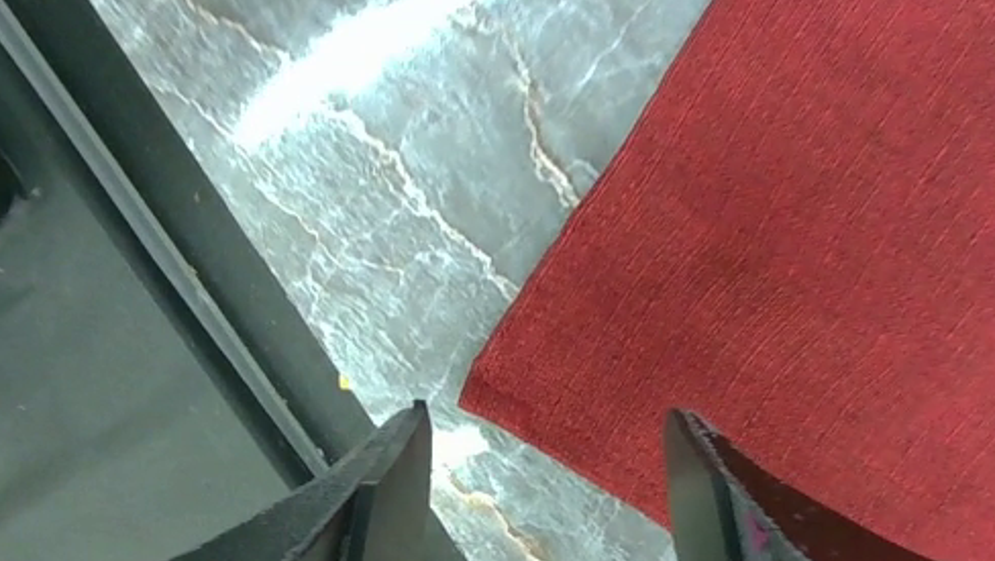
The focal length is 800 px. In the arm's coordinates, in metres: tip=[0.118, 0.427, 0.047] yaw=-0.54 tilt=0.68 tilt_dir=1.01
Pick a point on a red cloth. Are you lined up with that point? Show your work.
Red cloth: pixel (894, 233)
Going straight down, the gripper lands at: (545, 381)
Gap right in the image ~ 0.076 m
Gap up in the image ~ 0.033 m
Image right, in the arm's axes = (cos(yaw), sin(yaw)) = (cos(-0.54), sin(-0.54)) = (0.858, -0.514)
Image up, in the arm's axes = (-sin(yaw), cos(yaw)) = (0.514, 0.858)
Move = gap right * image right + gap up * image up = 0.076 * (0.858, -0.514) + 0.033 * (0.514, 0.858) = (0.082, -0.011) m
New position = tip + move = (0.118, 0.427) + (0.082, -0.011) = (0.200, 0.416) m
Distance to move = sqrt(0.082**2 + (-0.011)**2) = 0.083 m
Lined up (within 0.02 m)? 0.083 >= 0.02, so no
